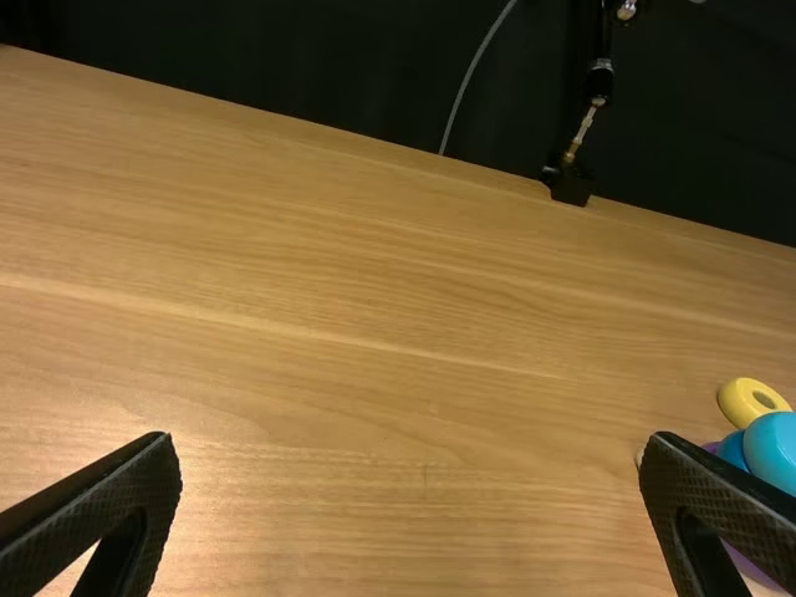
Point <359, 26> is 10cm above the work surface.
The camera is 22cm above the work surface.
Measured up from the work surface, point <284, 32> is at 7cm.
